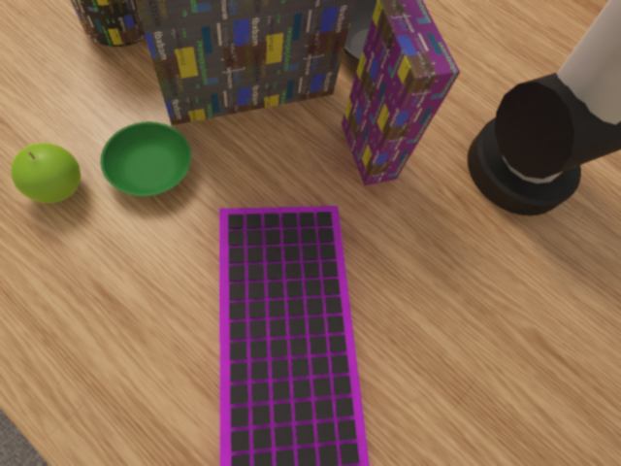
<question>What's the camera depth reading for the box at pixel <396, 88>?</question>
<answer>37.7 cm.</answer>
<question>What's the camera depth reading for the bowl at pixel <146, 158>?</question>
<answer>48.0 cm.</answer>
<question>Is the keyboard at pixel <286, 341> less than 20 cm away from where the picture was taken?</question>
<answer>Nope.</answer>
